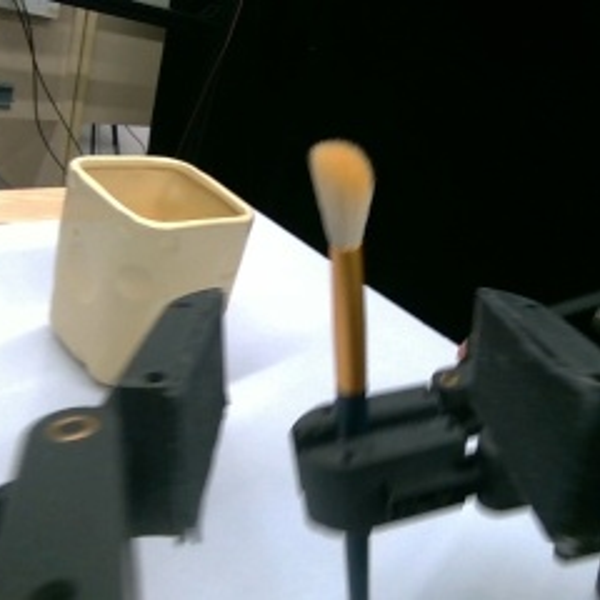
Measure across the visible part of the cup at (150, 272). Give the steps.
Real span ~ 9.5 cm
Endpoints: (56, 257), (231, 286)
Span in the image = sqrt((231 - 56)**2 + (286 - 257)**2) = 177 px
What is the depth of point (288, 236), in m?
0.57
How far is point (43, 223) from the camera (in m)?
0.43
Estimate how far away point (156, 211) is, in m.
0.34
